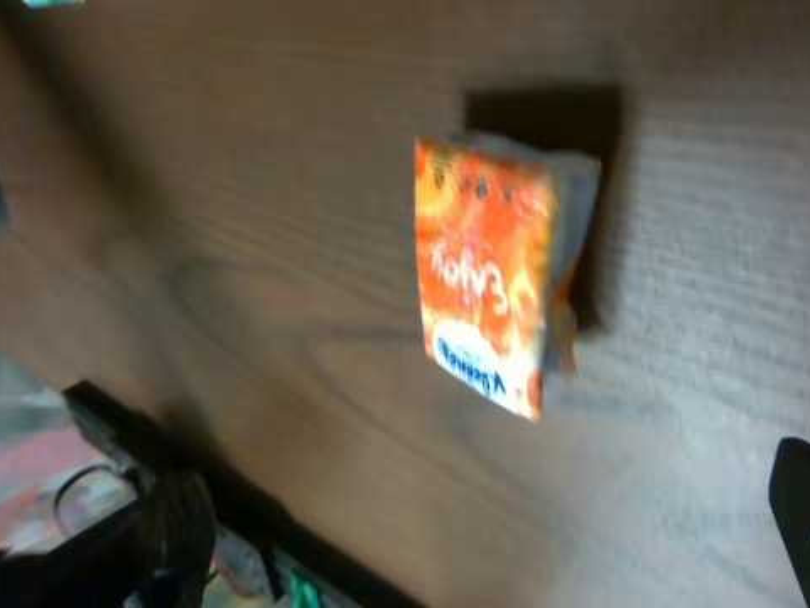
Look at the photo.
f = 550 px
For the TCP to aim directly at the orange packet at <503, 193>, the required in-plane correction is 0.7 cm right and 4.0 cm up.
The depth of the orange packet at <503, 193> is 13.2 cm.
